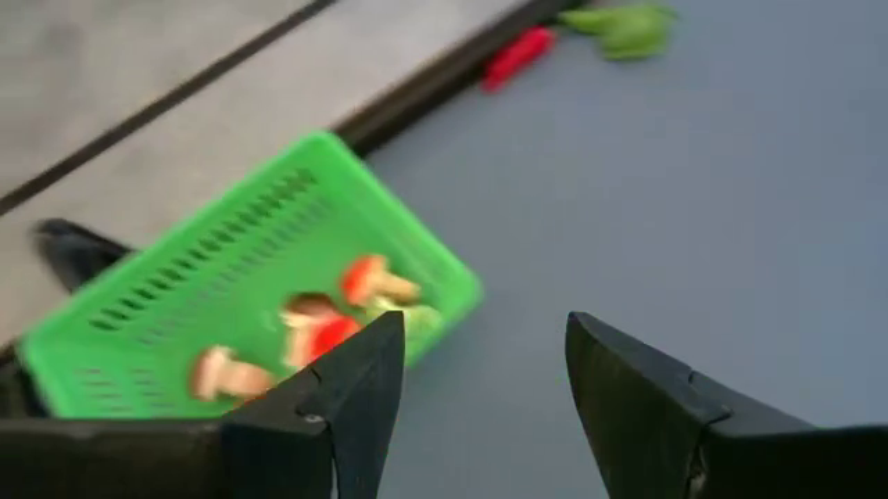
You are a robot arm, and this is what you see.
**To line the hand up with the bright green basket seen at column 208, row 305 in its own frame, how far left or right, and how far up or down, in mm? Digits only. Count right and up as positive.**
(-136, -50)

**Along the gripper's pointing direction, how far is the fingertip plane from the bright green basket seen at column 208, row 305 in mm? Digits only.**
114

